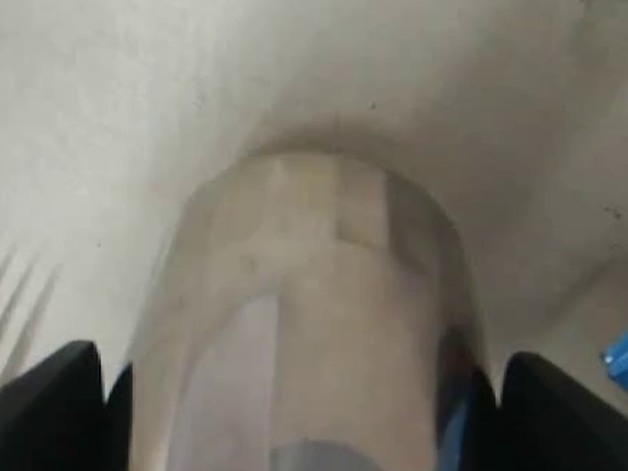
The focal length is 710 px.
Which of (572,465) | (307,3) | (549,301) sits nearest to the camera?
(572,465)

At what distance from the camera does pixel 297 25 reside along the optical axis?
0.505 ft

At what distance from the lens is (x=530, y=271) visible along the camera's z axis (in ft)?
0.566

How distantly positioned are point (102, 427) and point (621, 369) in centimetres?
9.2

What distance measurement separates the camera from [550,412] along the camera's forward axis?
0.101m

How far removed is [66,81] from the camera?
15.8 cm

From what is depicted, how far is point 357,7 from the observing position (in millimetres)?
153

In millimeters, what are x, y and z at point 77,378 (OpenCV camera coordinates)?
(-34, 21, 103)

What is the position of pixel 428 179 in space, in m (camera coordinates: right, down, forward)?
(0.026, -0.013, 0.165)

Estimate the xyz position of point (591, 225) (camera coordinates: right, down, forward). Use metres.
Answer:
(0.064, -0.002, 0.169)

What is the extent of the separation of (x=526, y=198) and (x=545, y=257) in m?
0.016

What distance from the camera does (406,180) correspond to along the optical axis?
0.157 meters

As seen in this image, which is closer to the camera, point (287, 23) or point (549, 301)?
point (287, 23)

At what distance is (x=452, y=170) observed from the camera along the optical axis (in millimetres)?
165

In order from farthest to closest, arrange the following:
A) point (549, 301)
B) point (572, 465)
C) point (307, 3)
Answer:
point (549, 301) → point (307, 3) → point (572, 465)

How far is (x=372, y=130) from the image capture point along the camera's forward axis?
162 mm

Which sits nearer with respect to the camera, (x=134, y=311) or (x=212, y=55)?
(x=212, y=55)

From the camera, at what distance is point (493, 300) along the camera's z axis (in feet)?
0.574

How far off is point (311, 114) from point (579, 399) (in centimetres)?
8.6

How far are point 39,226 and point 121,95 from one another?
0.127ft

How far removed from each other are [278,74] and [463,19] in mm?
41

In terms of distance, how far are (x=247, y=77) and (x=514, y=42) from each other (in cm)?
5.9

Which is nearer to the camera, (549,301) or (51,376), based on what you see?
(51,376)
